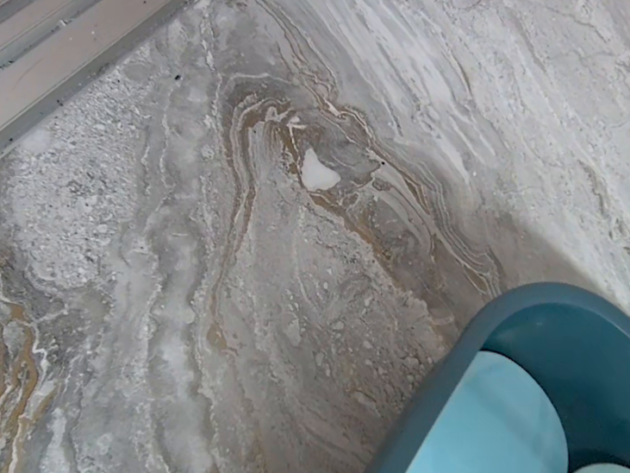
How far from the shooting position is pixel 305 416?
246 millimetres

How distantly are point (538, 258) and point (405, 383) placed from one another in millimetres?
102

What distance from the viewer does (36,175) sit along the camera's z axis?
0.827 ft

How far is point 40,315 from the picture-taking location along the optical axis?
235 millimetres

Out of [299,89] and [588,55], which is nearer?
[299,89]

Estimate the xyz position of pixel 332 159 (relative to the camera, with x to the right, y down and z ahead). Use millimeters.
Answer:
(9, -36, 291)

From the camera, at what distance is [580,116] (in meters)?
0.344

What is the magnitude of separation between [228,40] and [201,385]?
16.0cm

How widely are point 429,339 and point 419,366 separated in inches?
0.53

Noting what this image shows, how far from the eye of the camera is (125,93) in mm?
274

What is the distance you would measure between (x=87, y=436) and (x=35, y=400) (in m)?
0.023

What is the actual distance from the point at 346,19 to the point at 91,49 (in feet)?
0.436

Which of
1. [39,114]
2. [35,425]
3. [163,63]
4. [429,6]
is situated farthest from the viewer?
[429,6]

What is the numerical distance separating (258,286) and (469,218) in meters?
0.117

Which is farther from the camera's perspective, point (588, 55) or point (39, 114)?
point (588, 55)

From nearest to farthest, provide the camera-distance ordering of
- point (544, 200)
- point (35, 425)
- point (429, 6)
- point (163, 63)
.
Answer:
point (35, 425) → point (163, 63) → point (544, 200) → point (429, 6)

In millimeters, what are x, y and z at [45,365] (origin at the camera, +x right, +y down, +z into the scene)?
(-102, 46, 229)

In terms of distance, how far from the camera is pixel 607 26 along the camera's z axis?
377mm

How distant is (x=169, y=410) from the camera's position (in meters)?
0.234

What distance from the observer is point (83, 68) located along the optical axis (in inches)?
10.88

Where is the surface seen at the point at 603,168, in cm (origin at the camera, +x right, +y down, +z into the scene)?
(17.2, -3.7, 33.4)

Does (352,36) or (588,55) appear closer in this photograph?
(352,36)

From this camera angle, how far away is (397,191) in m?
0.294
